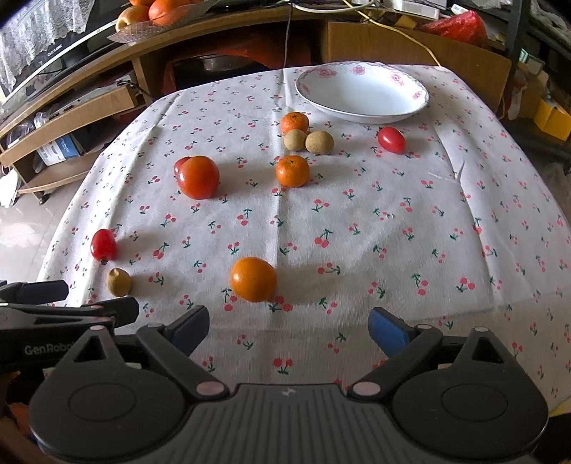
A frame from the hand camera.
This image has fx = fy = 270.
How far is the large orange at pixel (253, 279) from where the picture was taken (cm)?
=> 17.7 centimetres.
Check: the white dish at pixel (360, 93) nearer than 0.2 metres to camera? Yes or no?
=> No.
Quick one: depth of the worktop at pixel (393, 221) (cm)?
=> 21.7 centimetres.
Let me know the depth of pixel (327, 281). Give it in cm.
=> 19.8 centimetres.
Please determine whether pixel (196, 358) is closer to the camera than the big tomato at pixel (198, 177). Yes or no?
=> Yes.
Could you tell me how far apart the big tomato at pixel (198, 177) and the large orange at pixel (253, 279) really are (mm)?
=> 117 millimetres.
